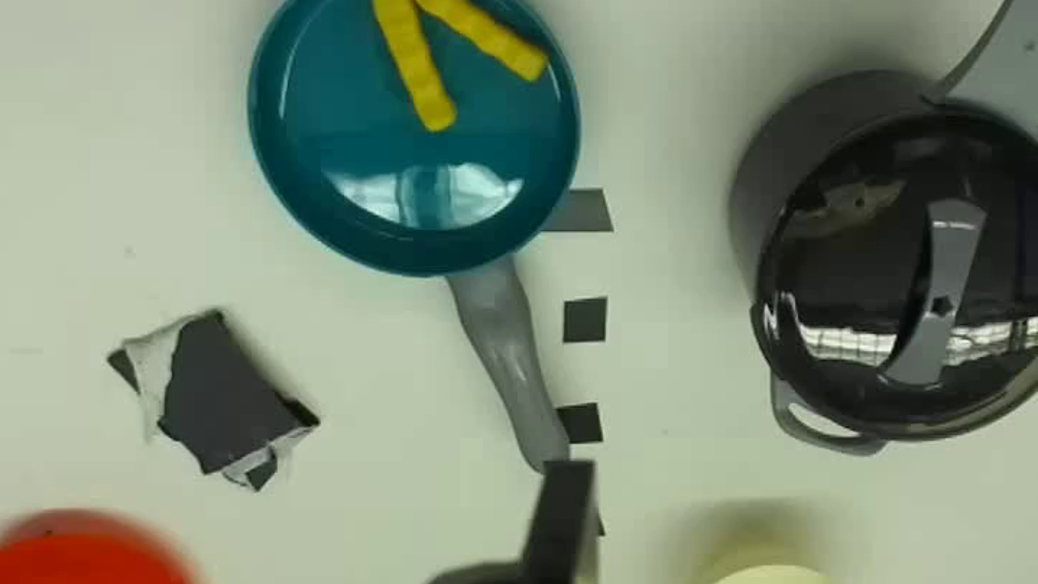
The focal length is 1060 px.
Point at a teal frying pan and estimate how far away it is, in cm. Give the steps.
Position in the image: (419, 200)
Opposite edges: (383, 269), (574, 88)
Size in pixels = sqrt((574 - 383)^2 + (269 - 88)^2) = 263 px
True size ≈ 9.8 cm
Distance = focal length * true size / size in pixels = 1060 * 9.8 / 263 = 39.5 cm
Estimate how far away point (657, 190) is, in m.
0.42
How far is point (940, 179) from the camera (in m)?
0.34
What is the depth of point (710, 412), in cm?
46.8
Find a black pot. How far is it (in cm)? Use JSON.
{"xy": [908, 207], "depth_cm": 34.0}
